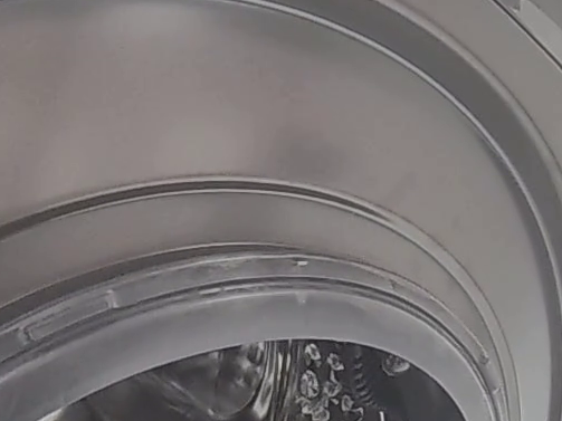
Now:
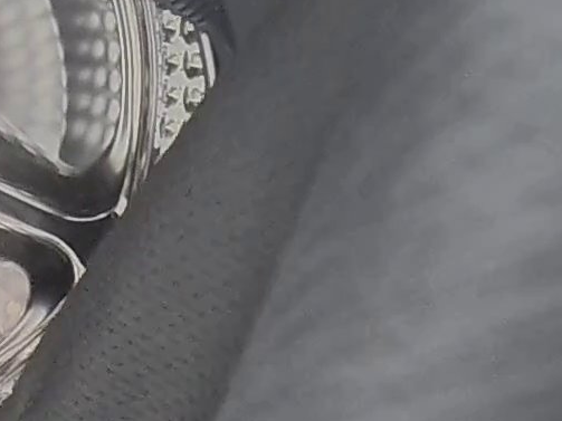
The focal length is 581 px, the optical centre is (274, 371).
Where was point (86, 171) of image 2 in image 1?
[234, 417]
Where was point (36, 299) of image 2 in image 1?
out of view
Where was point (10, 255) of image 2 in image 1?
out of view
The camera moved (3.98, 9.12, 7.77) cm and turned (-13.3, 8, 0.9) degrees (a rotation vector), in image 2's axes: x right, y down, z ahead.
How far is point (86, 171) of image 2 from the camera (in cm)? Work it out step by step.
In image 1: (234, 417)
Lens distortion: too large to triangulate
Depth by eye ≈ 47.1 cm
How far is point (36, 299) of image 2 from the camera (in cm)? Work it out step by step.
In image 1: out of view, so can't triangulate
Depth by eye ≈ 49.3 cm
